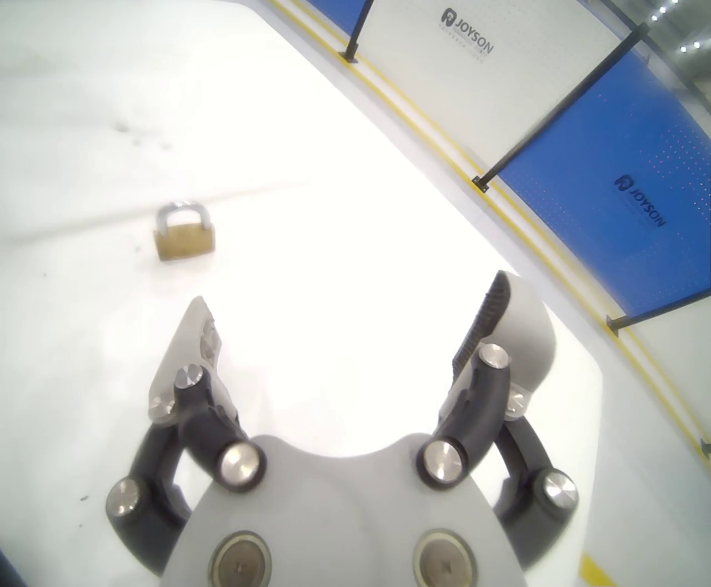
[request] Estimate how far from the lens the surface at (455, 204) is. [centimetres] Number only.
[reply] 168.3
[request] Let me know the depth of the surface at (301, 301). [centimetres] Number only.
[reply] 26.2
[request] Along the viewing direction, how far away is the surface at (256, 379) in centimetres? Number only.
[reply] 21.3
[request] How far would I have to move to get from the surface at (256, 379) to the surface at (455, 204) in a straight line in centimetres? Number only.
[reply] 174.3
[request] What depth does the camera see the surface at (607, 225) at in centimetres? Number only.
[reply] 163.4
